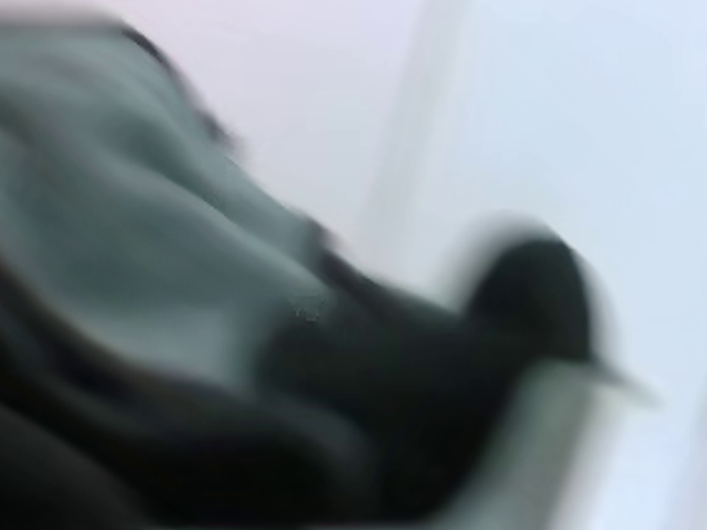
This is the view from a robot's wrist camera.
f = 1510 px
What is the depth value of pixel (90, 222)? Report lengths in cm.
Roughly 36.2 cm.
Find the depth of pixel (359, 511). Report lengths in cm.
Roughly 25.9 cm.
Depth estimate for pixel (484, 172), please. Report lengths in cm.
Roughly 69.9 cm.
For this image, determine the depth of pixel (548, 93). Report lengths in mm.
Roughly 719 mm.
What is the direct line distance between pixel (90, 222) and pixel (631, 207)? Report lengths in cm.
Roughly 48.5 cm.
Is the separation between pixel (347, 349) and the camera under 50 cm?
Yes.
